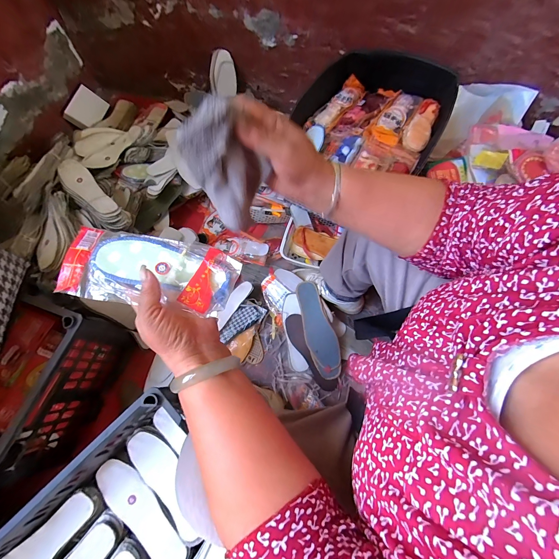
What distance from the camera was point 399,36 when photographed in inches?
33.66

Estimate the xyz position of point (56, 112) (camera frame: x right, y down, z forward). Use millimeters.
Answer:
(-837, -630, 1010)

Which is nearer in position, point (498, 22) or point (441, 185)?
point (441, 185)

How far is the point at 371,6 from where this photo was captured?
79.0 cm

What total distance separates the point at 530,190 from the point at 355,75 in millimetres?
763

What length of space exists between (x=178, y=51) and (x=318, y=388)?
4.187 feet

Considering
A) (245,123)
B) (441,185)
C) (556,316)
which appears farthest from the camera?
(441,185)

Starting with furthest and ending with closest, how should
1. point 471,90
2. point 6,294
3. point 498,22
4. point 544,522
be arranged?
point 471,90
point 498,22
point 6,294
point 544,522

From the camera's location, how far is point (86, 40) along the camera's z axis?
1.017m

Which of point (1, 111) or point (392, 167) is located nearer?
point (392, 167)

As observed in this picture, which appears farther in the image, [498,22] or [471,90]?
[471,90]

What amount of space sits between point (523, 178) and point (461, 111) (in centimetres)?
54.5

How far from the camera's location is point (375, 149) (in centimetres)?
70.6

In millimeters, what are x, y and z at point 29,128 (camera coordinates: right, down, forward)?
(-856, -517, 919)

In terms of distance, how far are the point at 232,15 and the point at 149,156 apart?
21.03 inches

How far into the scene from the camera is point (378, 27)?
0.838m

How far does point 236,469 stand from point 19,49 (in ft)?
4.471

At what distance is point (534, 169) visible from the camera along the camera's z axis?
497mm

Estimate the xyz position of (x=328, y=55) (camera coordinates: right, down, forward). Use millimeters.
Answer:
(170, -768, 920)

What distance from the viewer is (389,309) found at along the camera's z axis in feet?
1.502

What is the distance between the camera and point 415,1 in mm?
761

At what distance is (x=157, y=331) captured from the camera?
26.5cm

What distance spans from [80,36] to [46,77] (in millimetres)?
210
